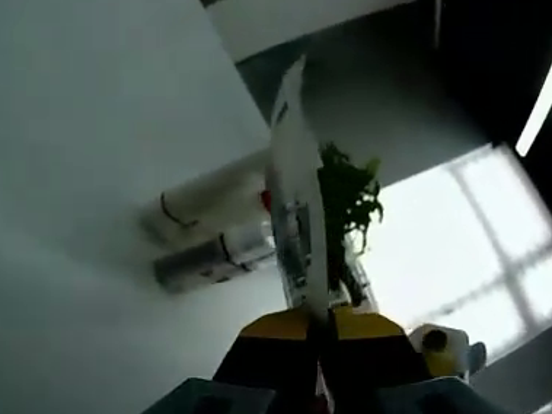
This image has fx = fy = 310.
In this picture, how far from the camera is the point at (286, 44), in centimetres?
332

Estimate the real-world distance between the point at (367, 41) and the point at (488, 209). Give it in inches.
91

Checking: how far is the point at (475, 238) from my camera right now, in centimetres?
212

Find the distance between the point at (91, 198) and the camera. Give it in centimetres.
22

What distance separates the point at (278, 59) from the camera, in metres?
3.29

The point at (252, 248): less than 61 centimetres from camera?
yes

